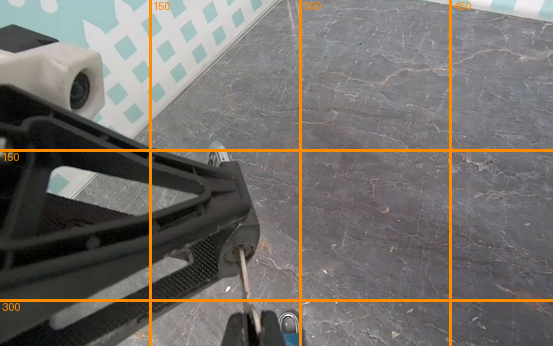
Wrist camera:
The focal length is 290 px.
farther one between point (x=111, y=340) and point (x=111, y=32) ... point (x=111, y=32)
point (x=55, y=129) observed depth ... 8.3 centimetres
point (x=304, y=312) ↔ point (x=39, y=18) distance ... 50.0 centimetres
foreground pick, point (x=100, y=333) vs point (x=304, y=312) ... point (x=100, y=333)
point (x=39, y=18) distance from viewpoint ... 38.6 centimetres
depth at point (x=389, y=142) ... 37.3 centimetres
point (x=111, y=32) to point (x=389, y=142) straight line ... 45.9 centimetres
